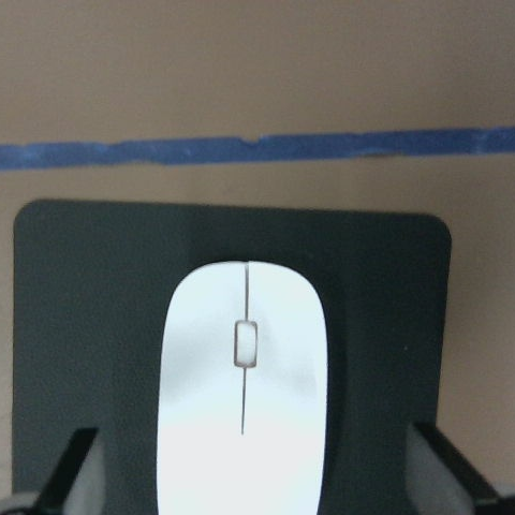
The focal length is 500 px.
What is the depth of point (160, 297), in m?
0.189
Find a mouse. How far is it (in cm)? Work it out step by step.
Pixel: (241, 401)
Opposite edges: (159, 387), (326, 387)
Size in pixels = 326 - 159 = 167 px
Real size: about 5.7 cm
Distance from the camera = focal length * real size / size in pixels = 500 * 5.7 / 167 = 17.1 cm
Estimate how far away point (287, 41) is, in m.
0.184
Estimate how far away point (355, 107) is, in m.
0.186
